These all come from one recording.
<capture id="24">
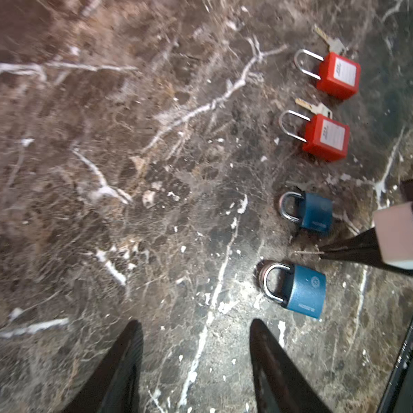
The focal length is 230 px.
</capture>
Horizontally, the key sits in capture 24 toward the right.
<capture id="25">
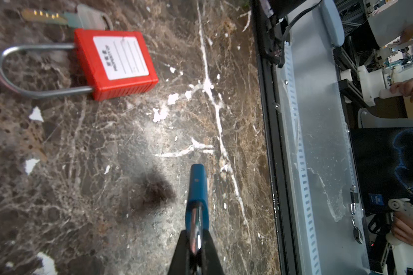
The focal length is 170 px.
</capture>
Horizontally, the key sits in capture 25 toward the left.
